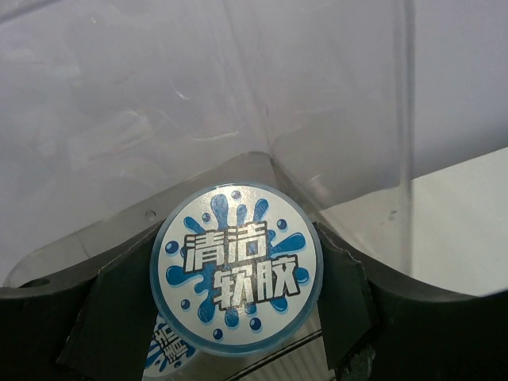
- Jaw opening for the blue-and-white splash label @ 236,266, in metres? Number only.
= 0.06
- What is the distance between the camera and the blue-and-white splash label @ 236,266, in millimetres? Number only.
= 108
